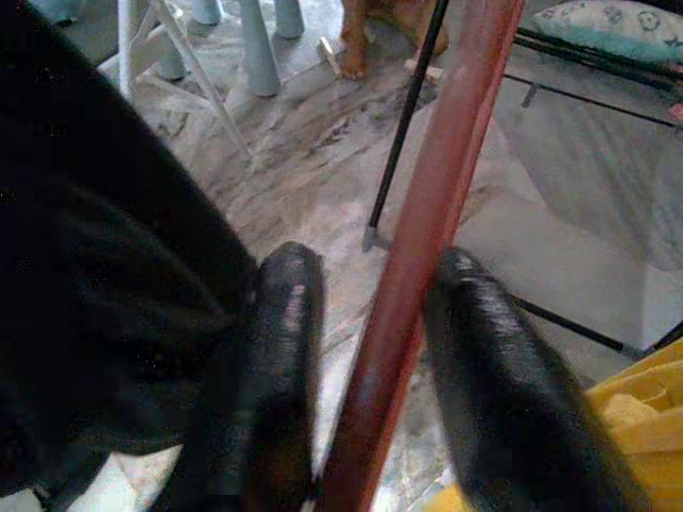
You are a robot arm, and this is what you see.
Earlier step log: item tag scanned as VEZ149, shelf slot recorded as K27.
Prompt: Which is nearer in depth, point (x=592, y=204) or the bar near (x=427, y=244)?
Response: The bar near (x=427, y=244).

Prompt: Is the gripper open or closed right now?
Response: The gripper is open, with a gap between its two fingers.

Prompt: Not the pixel distance, the real one: how far is point (x=435, y=292) from point (x=303, y=82)? Roughly is fine.
Response: 46 inches.

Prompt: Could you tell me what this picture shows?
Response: Two black gripper fingers are on either side of a long reddish bar above a marbled floor, with yellow fabric, thin black rods, pale blue legs and part of a brown animal around them.

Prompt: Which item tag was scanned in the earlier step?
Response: VEZ149

Prompt: What distance is there between the bar near (x=427, y=244) and point (x=232, y=81)? Roughly is fine.
Response: 47 inches.

Prompt: Roughly how far is point (x=517, y=242) from point (x=568, y=241) in the actual scene? Roughly is fine.
Response: 4 inches.

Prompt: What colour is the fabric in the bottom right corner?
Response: The fabric there is yellow.

